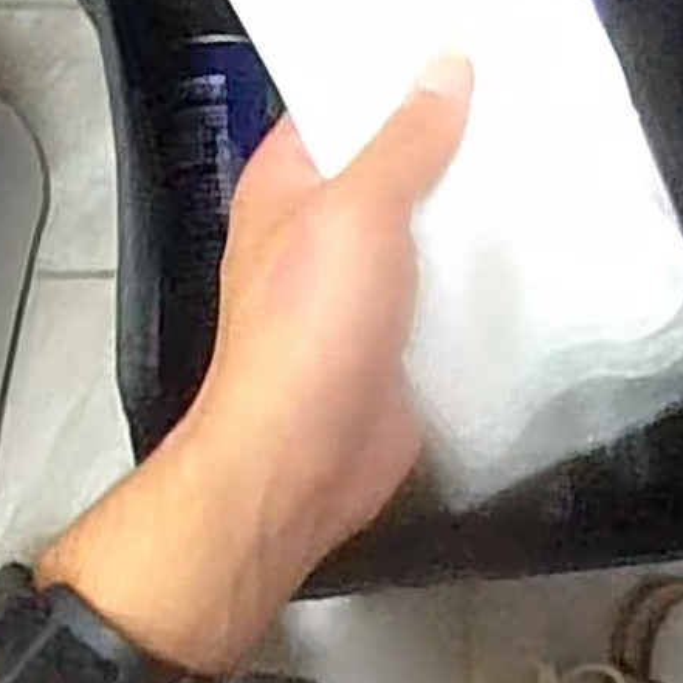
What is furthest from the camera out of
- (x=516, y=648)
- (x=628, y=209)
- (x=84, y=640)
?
(x=516, y=648)

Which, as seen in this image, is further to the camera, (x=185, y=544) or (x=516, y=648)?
(x=516, y=648)

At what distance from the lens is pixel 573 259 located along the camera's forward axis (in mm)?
318

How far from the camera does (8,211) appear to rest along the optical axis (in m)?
0.61

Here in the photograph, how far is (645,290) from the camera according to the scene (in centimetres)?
31.7

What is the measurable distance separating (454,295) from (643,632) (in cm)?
36.5

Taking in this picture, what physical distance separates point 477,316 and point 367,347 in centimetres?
4.7

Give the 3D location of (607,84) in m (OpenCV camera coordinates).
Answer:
(0.079, -0.076, 0.318)

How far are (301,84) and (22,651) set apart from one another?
16.1 cm

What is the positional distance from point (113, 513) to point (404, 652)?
39.6 centimetres

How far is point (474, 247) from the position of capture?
1.044 feet

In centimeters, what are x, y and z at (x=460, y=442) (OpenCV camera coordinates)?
(3.5, 2.9, 32.0)

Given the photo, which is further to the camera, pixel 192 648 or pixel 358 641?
pixel 358 641

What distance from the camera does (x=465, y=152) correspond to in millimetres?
318

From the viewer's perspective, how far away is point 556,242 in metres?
0.32

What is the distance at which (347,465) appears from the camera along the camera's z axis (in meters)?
0.29

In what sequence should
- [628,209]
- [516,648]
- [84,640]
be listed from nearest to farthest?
1. [84,640]
2. [628,209]
3. [516,648]

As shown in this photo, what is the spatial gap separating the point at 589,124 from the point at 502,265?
4.9cm

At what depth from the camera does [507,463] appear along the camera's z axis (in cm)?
32.3

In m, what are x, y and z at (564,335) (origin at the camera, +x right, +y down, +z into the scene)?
(0.066, -0.002, 0.320)

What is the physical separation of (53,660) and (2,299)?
1.223ft

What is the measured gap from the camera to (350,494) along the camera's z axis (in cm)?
29.7

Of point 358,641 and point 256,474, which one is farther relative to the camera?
point 358,641
